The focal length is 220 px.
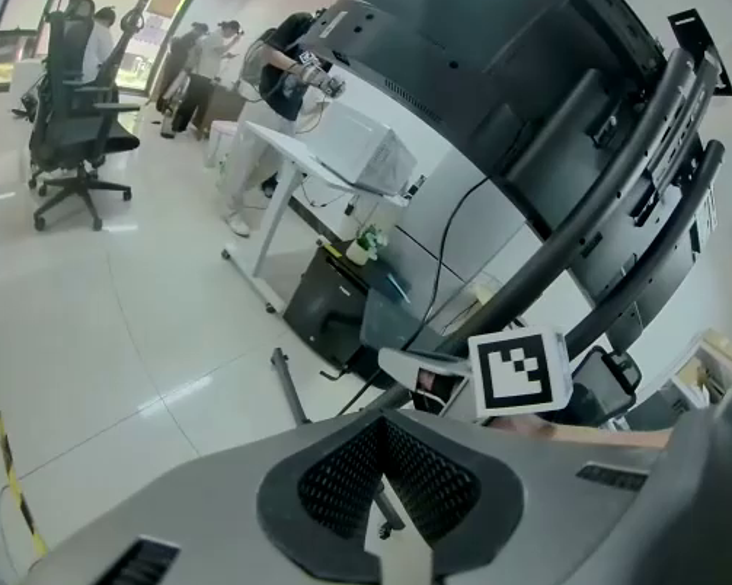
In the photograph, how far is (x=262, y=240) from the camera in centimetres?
104.3

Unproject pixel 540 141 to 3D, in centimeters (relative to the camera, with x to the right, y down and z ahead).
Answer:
(27.4, -24.5, 24.8)

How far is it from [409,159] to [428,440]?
3.723ft

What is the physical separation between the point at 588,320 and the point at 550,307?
1.22m

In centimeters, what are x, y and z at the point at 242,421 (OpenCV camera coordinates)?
(-46.3, 47.0, 69.0)

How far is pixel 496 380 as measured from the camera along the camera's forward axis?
0.455ft

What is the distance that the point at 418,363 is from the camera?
8.03 inches

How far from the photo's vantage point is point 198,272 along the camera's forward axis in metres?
1.04

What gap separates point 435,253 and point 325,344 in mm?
755

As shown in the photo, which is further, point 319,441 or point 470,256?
point 470,256

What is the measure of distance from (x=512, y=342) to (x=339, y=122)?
36.97 inches

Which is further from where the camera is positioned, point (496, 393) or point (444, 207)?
point (444, 207)

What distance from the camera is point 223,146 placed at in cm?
182.5

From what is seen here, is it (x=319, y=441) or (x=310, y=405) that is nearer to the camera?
(x=319, y=441)

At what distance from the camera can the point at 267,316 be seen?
1.11m

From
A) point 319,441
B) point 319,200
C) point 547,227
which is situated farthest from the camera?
point 319,200

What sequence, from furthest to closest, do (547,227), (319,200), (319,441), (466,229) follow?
1. (319,200)
2. (466,229)
3. (547,227)
4. (319,441)

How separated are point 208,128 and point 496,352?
3804 millimetres

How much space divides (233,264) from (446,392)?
139.2 centimetres

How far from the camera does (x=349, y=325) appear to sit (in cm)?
98.1

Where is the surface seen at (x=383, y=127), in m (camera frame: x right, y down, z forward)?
(0.053, -0.591, 0.676)

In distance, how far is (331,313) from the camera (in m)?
0.99

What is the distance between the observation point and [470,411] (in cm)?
15.3
